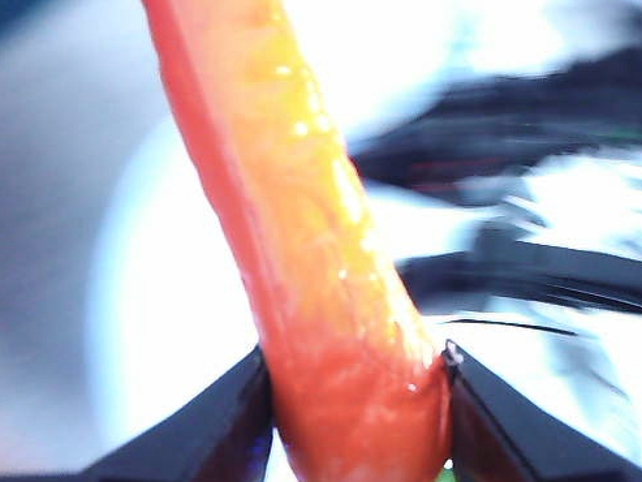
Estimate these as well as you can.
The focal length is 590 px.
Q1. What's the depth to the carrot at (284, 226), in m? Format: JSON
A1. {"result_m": 0.115}

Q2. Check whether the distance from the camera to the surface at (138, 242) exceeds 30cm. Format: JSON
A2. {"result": true}

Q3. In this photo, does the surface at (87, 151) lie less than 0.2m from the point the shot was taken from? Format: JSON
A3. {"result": false}

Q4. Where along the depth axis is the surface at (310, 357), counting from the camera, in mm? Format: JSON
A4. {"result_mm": 111}

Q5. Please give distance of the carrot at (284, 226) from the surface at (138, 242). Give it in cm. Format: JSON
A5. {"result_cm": 30.9}

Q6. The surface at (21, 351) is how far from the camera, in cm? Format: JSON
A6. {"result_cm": 33.1}

